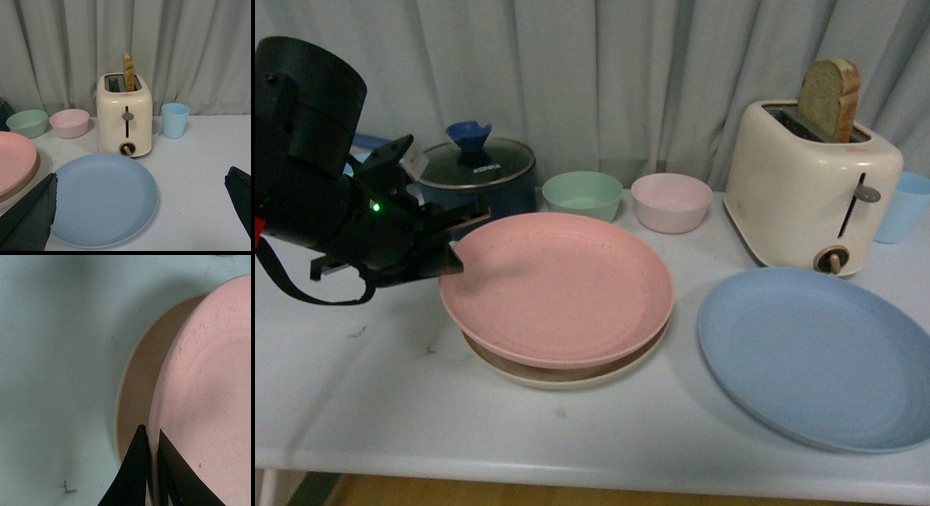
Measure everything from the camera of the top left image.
> What's the distance between the blue plate located at (102,195) and the light blue cup located at (176,120)? Reply in plain English.
About 28.3 centimeters, straight-line.
> distance camera the blue plate located at (102,195)
Reply in plain English.
About 41.5 centimeters.
> Estimate how far from the lens the light blue cup located at (176,120) is. Reply in plain English.
Somewhere near 56.7 centimeters.
> distance from camera to the point at (183,223)? Reply in plain English.
It's 36.6 centimeters away.
> Is the point at (112,153) or the point at (30,136) the nearer one? Reply in plain English.
the point at (112,153)
> From where this photo was taken, how far away is the point at (63,231)? Reply in plain English.
I'd estimate 34.4 centimeters.
